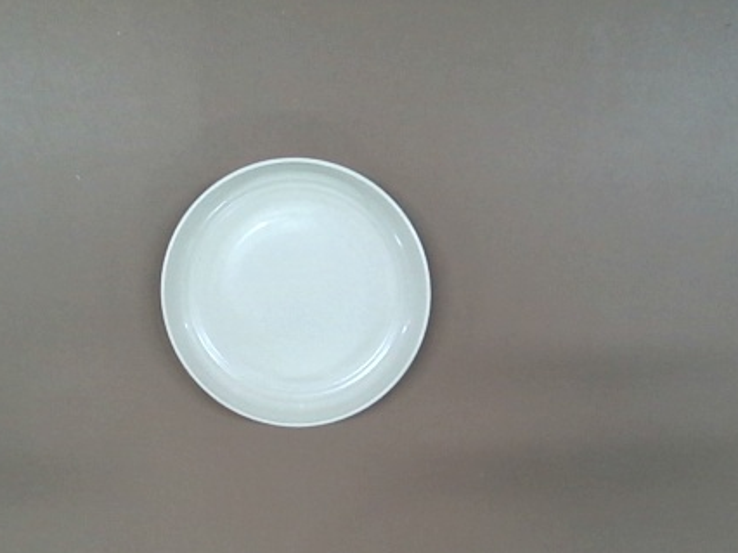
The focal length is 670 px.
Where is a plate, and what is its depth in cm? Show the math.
Location: (295, 269)
Edges: (161, 292), (430, 292)
Size in pixels = 430 - 161 = 269 px
Physical size: about 19.7 cm
Distance from the camera = focal length * physical size / size in pixels = 670 * 19.7 / 269 = 49.1 cm
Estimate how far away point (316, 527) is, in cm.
56.2
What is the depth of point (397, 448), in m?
0.545
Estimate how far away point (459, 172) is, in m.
0.494
